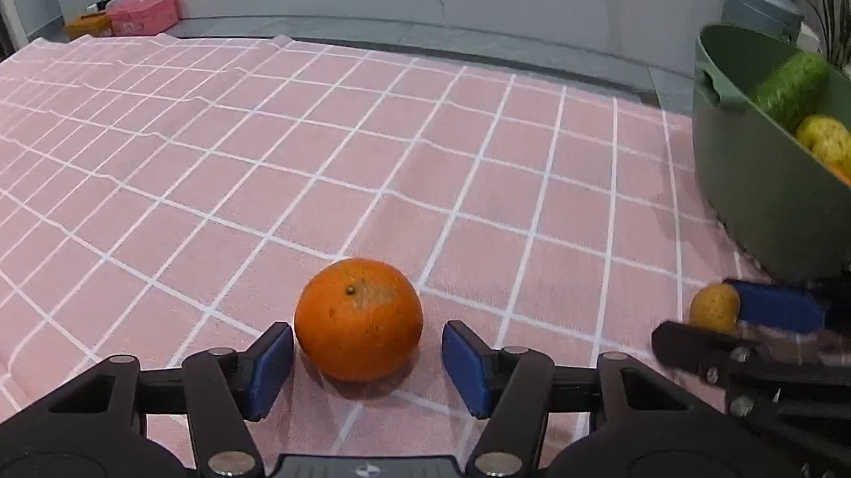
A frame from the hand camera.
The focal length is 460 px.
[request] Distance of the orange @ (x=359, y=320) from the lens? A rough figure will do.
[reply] 14 cm, roughly.
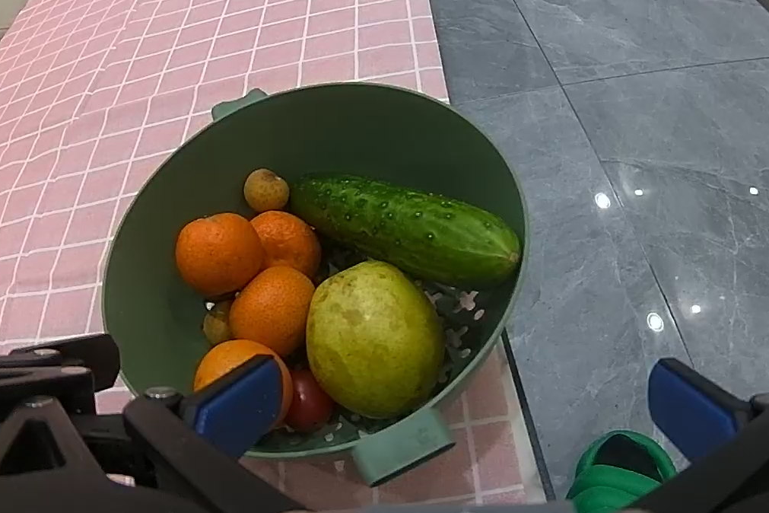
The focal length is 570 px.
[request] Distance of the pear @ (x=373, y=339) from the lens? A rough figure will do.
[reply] 23 cm, roughly.
